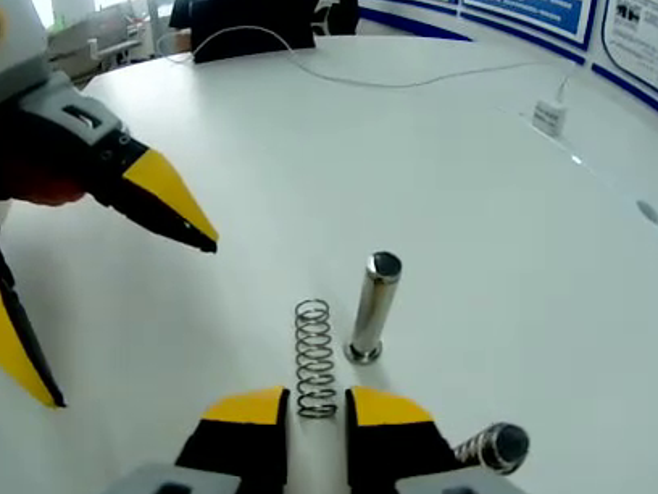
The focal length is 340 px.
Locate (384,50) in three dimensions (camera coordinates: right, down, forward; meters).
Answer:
(0.110, -0.374, 0.569)

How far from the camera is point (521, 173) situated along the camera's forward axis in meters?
0.268

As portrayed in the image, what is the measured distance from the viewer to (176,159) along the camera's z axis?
0.260 m

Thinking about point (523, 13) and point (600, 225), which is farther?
point (523, 13)

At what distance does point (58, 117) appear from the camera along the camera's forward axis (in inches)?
4.19

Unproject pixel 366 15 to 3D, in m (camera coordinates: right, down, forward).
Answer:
(0.477, -2.760, 3.381)

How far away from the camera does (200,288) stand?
16.9 centimetres

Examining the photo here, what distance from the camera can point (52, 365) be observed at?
0.123 metres

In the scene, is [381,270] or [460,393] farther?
[460,393]

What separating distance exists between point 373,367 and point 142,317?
0.378ft

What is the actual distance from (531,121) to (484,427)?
0.397 m

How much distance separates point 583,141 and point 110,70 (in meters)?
4.248

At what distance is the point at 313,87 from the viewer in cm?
38.6

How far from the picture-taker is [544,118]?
330 millimetres

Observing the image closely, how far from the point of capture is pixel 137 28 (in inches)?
115.00

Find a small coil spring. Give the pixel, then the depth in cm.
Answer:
[313,351], 14.7 cm

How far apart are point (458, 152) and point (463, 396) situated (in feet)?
0.729

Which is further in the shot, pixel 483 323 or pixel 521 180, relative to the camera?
pixel 521 180
